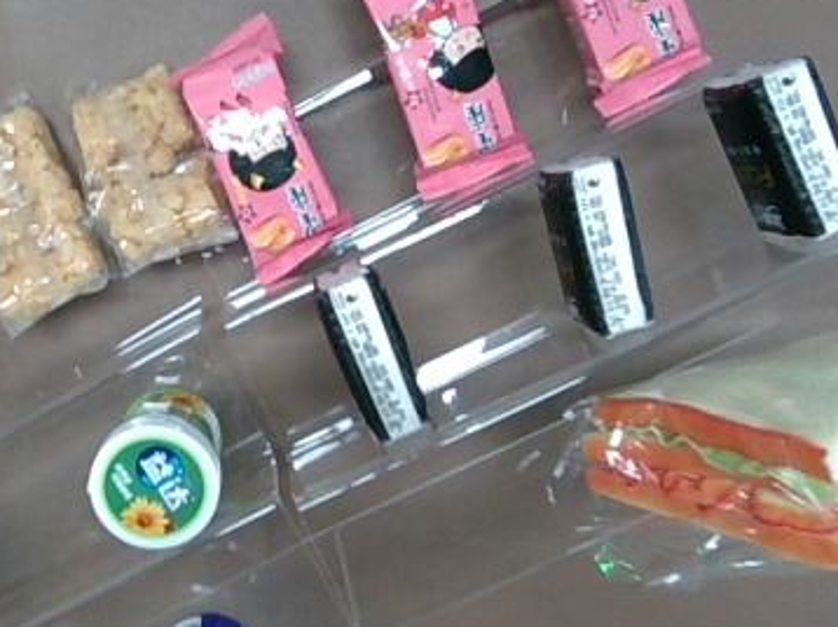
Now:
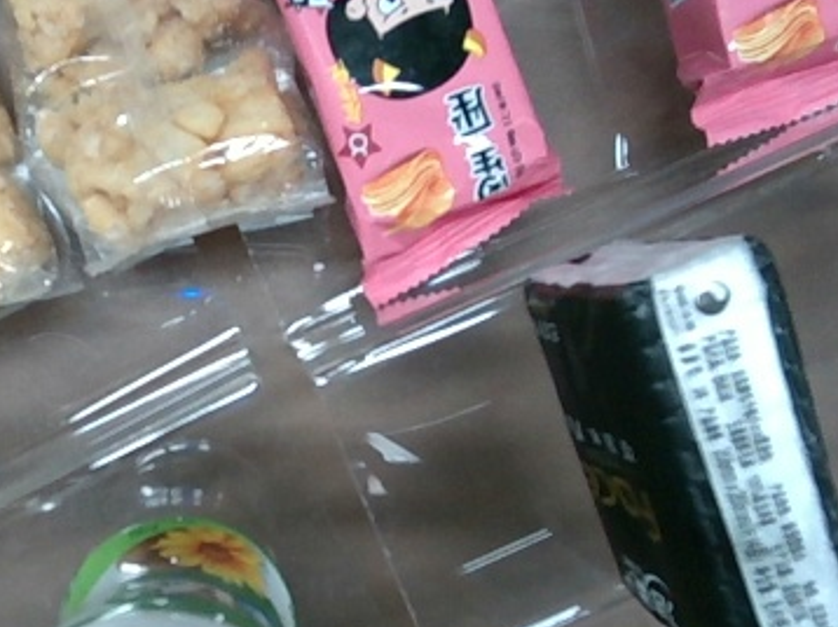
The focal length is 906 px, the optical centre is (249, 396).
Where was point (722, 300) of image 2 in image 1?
[355, 297]
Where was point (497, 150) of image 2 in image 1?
[312, 213]
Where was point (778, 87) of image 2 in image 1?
[453, 173]
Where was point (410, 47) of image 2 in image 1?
[268, 167]
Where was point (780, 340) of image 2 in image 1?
[381, 310]
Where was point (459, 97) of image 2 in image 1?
[292, 189]
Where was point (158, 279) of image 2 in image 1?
[160, 275]
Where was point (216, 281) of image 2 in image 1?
[189, 274]
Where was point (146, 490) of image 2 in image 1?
[157, 378]
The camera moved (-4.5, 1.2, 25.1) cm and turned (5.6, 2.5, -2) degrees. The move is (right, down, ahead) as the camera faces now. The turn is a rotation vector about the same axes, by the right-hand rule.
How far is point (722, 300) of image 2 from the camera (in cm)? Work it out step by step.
Match in image 1: (355, 297)
Lens distortion: small
Without the rotation = (355, 297) rotated by (-5.6, -2.5, 2) degrees = (316, 389)
Disparity in x = 316 - 722 = -406 px
Pixels from centre = 316 - 249 = 67 px
Depth = (focal length * move right - pixels from centre * move ahead) / disparity = (906 * (-4.5) - 67 * 25.1) / (-406) = (-4077 - 1681.7) / (-406) = -5758.7 / (-406) = 14.2 cm
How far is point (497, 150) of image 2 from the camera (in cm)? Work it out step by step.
Match in image 1: (312, 213)
Lens distortion: small
Without the rotation = (312, 213) rotated by (-5.6, -2.5, 2) degrees = (276, 306)
Disparity in x = 276 - 497 = -221 px
Pixels from centre = 276 - 249 = 27 px
Depth = (focal length * move right - pixels from centre * move ahead) / disparity = (906 * (-4.5) - 27 * 25.1) / (-221) = (-4077 - 677.7) / (-221) = -4754.7 / (-221) = 21.5 cm
